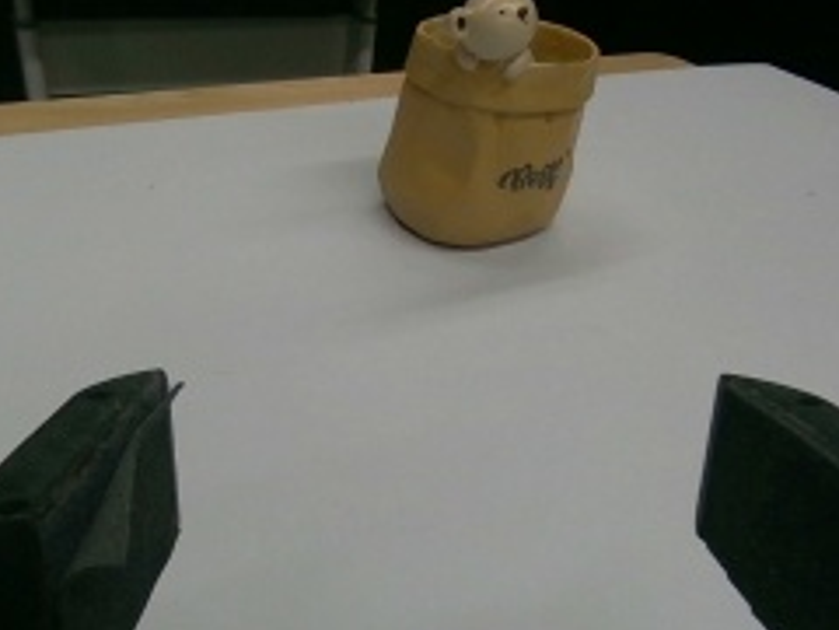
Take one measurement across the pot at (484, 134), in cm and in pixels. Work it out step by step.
Physical size ≈ 7.5 cm
Edge pixels: (403, 85), (578, 134)
Apparent size = √((578 - 403)² + (134 - 85)²) = 182 px
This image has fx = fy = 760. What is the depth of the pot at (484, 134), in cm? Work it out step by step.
Distance from the camera = focal length · physical size / apparent size = 760 · 7.5 / 182 = 31.3 cm
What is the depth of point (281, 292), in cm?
29.0
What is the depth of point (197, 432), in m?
0.226
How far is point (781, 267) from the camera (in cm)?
34.8
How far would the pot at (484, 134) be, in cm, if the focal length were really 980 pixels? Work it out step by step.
Distance from the camera = focal length · physical size / apparent size = 980 · 7.5 / 182 = 40.4 cm
